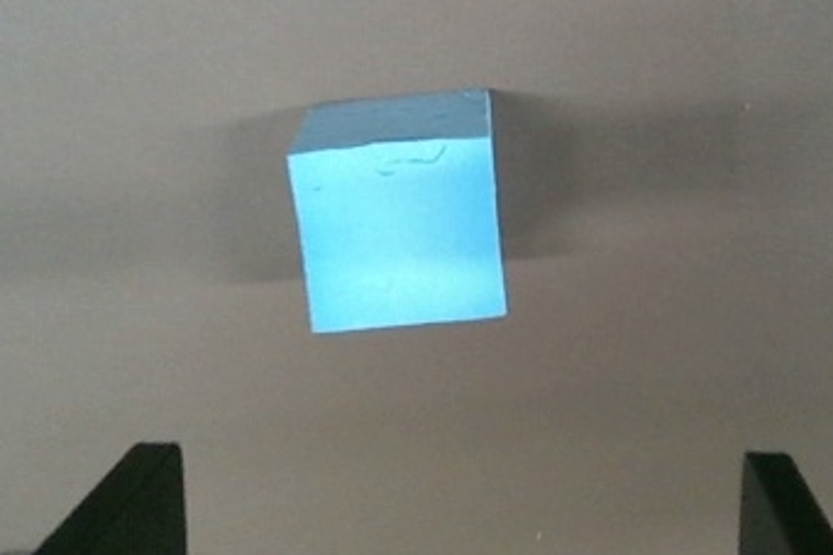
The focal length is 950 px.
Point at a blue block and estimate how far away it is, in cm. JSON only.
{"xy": [394, 174], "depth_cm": 28.0}
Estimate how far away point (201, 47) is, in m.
0.319
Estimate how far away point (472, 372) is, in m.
0.363
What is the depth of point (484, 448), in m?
0.373
